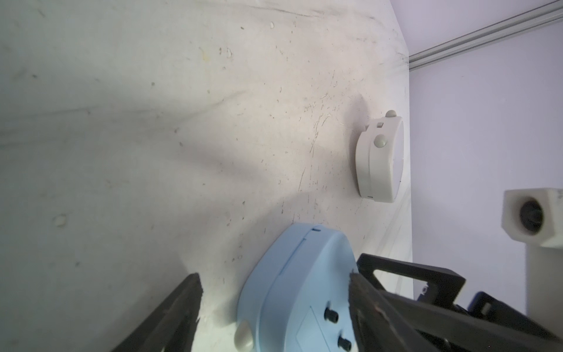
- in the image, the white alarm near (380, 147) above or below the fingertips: Above
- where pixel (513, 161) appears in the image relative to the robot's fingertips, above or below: Above
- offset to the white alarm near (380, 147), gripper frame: Right: 4.5 inches / up: 0.5 inches / forward: 5.7 inches
